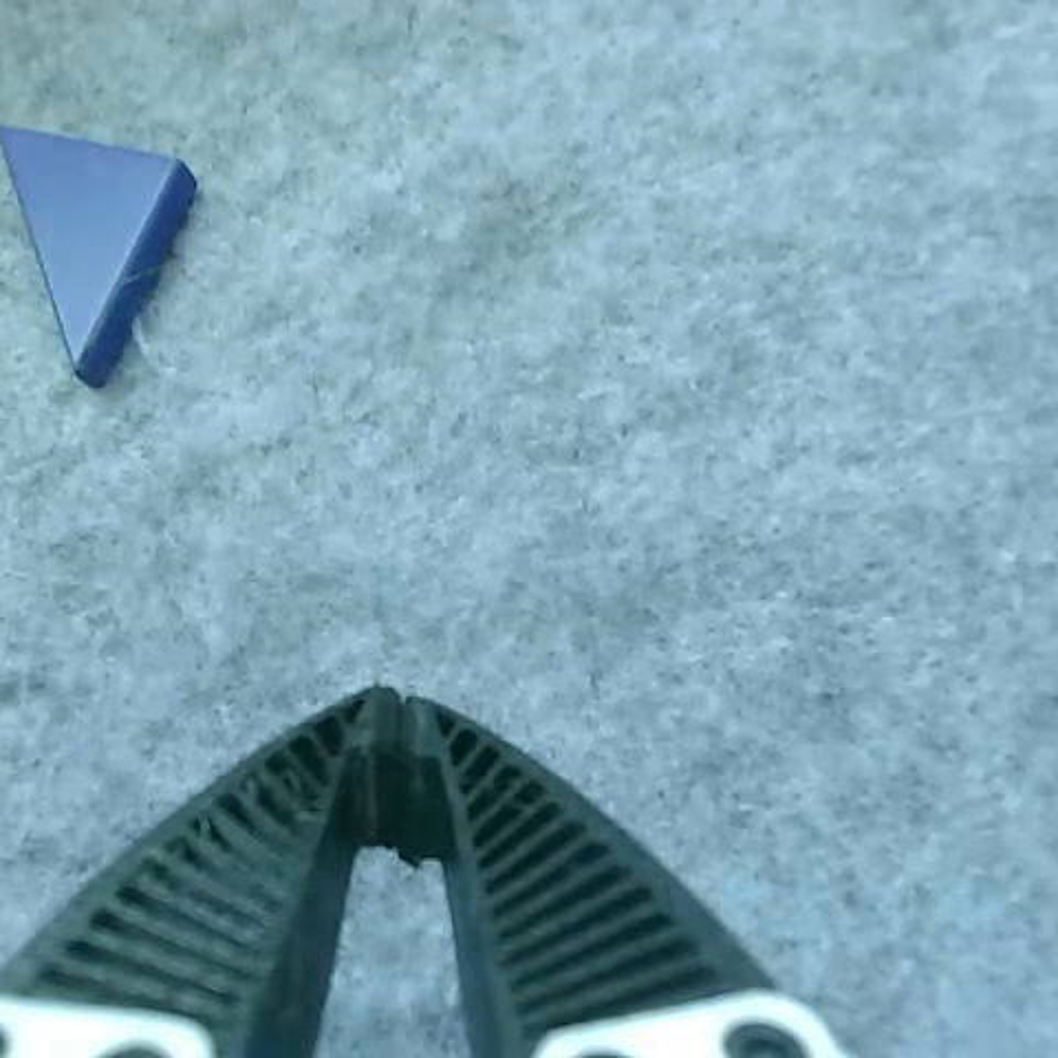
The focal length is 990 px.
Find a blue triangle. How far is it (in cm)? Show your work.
Pixel: (104, 208)
Edges: (40, 260), (185, 213)
Size in pixels = sqrt((185 - 40)**2 + (260 - 213)**2) = 152 px
Actual size ~ 2.9 cm
Depth = focal length * actual size / size in pixels = 990 * 2.9 / 152 = 18.9 cm
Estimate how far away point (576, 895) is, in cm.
9.3
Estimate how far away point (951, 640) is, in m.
0.142
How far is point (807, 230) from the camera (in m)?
0.166
